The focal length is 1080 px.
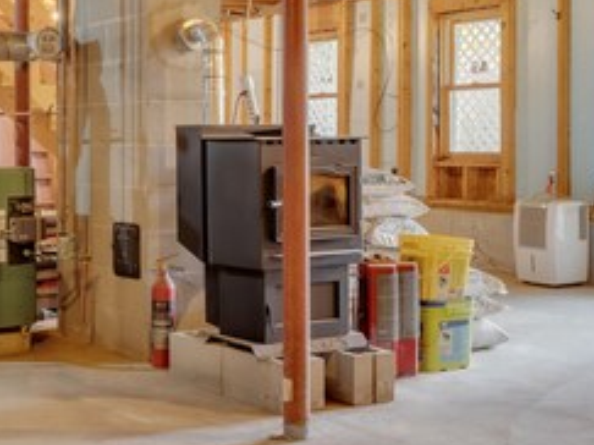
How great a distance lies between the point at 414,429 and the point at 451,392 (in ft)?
2.25

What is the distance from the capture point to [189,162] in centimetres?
516

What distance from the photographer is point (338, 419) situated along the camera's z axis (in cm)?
446

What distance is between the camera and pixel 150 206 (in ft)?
17.7

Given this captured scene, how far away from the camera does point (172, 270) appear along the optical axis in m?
5.42

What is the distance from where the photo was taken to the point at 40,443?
12.9ft

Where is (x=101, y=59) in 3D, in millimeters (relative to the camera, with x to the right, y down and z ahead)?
(-1051, -877, 5729)

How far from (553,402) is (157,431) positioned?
5.72 ft

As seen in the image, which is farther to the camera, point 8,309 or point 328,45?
point 328,45

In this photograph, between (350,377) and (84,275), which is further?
(84,275)

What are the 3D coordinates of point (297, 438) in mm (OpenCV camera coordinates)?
(-8, 805, 4114)

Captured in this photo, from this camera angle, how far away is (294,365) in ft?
13.6

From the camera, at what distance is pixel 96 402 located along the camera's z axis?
180 inches

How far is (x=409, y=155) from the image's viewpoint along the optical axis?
402 inches

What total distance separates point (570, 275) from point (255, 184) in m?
4.47

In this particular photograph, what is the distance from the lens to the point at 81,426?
4179 millimetres

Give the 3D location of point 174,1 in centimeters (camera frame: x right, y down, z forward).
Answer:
(-62, -112, 541)

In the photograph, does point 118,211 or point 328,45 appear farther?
point 328,45

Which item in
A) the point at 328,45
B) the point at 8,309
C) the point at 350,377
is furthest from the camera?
the point at 328,45

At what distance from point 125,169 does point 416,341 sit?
66.4 inches

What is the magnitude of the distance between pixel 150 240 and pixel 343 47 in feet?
18.9

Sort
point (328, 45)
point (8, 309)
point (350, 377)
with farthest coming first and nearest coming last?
point (328, 45) → point (8, 309) → point (350, 377)

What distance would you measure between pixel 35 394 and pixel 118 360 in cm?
81
